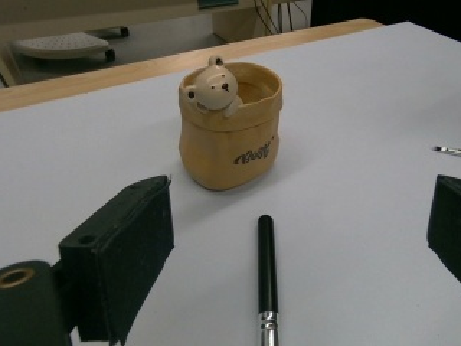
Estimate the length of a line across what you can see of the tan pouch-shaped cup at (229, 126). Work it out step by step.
Real size ≈ 7.3 cm
Endpoints: (182, 126), (277, 126)
Size in pixels = 277 - 182 = 95 px
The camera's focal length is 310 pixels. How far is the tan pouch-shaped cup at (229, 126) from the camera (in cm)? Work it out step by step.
Depth = focal length · real size / size in pixels = 310 · 7.3 / 95 = 23.8 cm
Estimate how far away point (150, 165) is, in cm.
27.7
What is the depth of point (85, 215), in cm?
23.3
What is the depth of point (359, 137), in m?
0.328
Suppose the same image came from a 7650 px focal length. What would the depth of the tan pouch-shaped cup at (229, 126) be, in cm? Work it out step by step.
Depth = focal length · real size / size in pixels = 7650 · 7.3 / 95 = 587.8 cm
